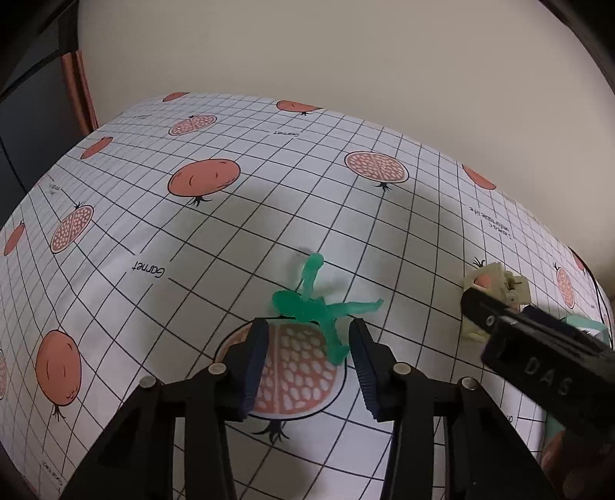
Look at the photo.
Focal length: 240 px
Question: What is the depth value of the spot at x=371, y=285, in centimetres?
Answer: ~14.8 cm.

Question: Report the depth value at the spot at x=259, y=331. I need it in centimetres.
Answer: ~9.2 cm.

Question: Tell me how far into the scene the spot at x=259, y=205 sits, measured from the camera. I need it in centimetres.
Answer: ~17.7 cm.

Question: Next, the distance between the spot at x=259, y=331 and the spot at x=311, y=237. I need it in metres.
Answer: ~0.088 m.

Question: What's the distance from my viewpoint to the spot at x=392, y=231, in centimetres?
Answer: ~17.6 cm.

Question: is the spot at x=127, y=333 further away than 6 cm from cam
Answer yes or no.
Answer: Yes.

